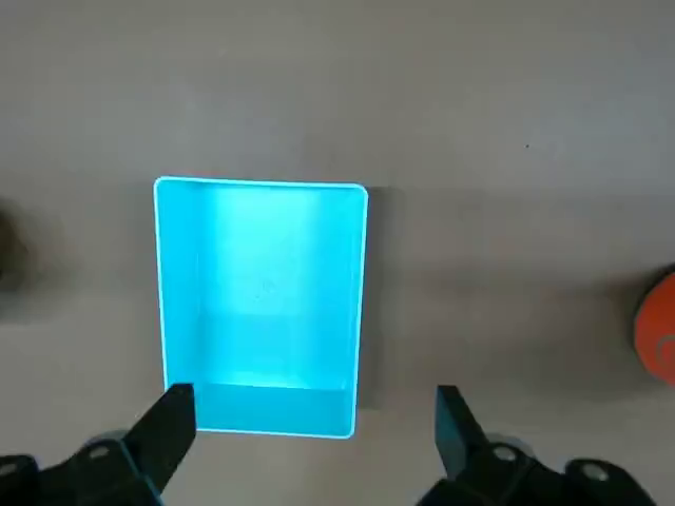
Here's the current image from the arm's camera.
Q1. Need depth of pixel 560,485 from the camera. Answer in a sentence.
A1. Relative to the camera, pixel 560,485 sits at a depth of 92 mm.

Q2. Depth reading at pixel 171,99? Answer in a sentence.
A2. Pixel 171,99 is at a depth of 535 mm.

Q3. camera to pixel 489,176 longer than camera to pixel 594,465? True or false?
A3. True

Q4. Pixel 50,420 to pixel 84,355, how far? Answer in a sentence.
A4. A straight line from pixel 50,420 to pixel 84,355 would be 131 mm long.

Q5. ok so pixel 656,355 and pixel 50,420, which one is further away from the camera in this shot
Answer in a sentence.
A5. Comparing how far pixel 656,355 and pixel 50,420 are from the camera, the farther is pixel 50,420.

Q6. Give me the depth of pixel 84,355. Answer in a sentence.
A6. Pixel 84,355 is at a depth of 615 mm.

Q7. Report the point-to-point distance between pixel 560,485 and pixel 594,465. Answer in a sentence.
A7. The actual distance between pixel 560,485 and pixel 594,465 is close to 9 mm.

